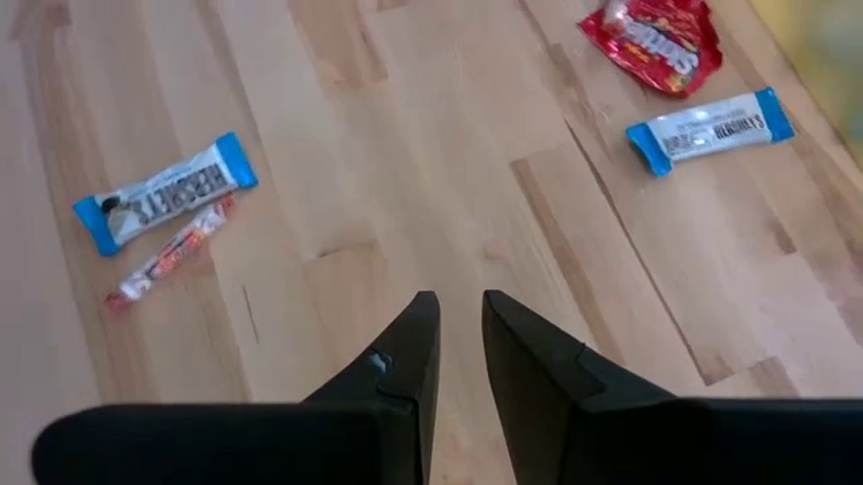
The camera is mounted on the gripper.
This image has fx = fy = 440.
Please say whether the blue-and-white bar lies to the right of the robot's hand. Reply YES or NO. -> NO
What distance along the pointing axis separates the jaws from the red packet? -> 20.3 cm
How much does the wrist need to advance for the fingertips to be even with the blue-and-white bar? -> 13.6 cm
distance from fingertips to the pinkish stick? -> 19.3 cm
